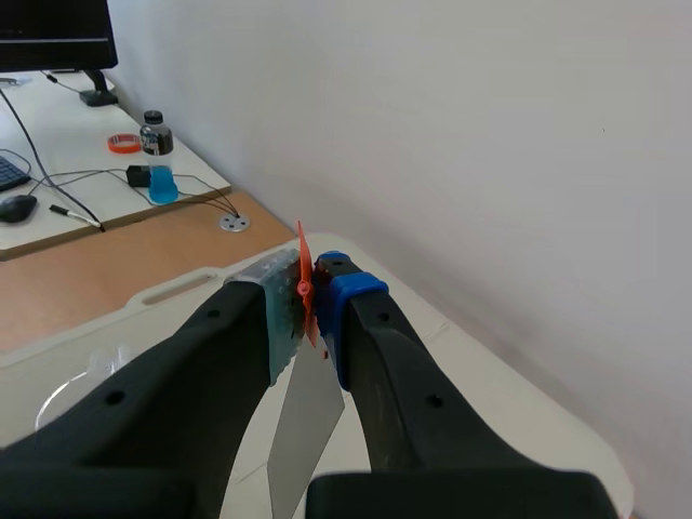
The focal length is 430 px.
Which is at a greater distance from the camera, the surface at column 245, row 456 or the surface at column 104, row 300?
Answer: the surface at column 104, row 300
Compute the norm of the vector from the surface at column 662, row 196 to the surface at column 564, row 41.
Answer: 8.5in
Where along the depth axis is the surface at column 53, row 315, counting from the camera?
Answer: 30.0in
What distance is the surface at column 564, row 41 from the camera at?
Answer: 19.6in
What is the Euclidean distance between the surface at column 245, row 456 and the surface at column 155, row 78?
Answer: 50.5in
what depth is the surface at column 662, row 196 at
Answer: 19.0in
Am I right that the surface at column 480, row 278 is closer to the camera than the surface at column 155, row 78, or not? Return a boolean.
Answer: true
